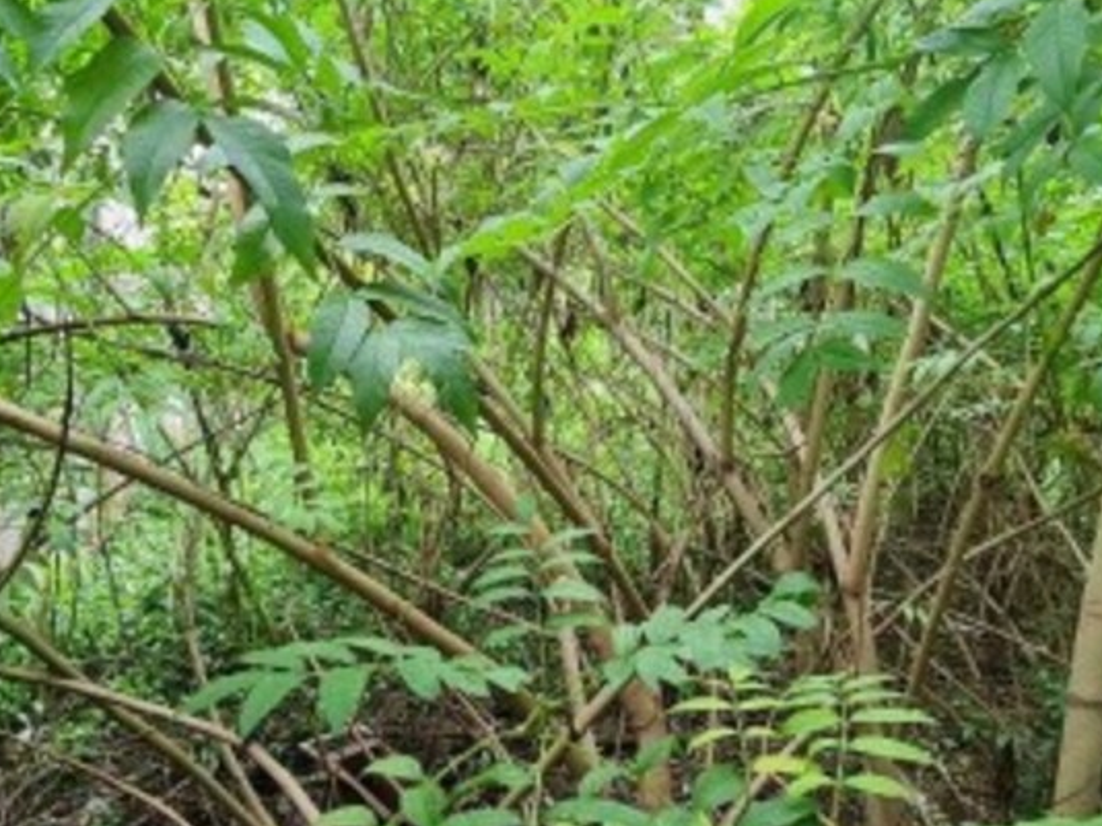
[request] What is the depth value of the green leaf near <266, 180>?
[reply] 3.5 feet.
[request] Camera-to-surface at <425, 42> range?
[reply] 7.9 feet.
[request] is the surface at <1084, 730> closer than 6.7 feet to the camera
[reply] Yes.
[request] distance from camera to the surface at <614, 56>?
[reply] 6.6 feet.
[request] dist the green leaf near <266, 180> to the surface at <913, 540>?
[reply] 7.0 feet.
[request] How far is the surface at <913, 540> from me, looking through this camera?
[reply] 9.5 feet.
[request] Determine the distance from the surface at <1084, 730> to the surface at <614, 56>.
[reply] 3.5 feet.
